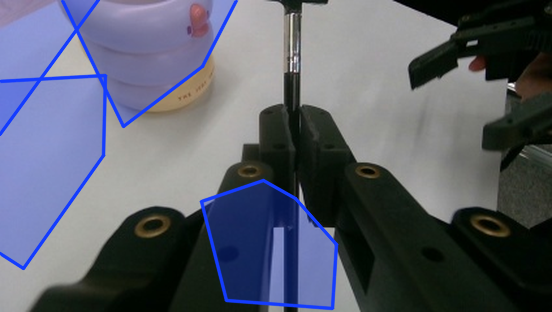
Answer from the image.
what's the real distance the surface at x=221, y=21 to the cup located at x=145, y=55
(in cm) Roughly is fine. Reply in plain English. 17cm or so.
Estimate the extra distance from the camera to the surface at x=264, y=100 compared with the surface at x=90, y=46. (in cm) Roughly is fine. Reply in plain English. 9cm behind.
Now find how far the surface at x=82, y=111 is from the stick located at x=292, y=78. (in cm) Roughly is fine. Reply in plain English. Around 23cm.
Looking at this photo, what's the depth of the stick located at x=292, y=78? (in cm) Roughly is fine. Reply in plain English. The depth is 10cm.
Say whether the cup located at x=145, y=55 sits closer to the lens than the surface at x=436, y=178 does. yes
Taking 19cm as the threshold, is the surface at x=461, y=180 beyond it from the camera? yes
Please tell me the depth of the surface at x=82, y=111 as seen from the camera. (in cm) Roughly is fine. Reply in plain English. The depth is 25cm.
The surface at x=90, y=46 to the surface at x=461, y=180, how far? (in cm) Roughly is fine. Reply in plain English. That's roughly 34cm.
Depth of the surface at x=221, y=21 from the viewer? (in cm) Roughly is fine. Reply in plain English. It's about 34cm away.
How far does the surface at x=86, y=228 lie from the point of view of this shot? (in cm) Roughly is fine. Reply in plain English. Its depth is about 20cm.
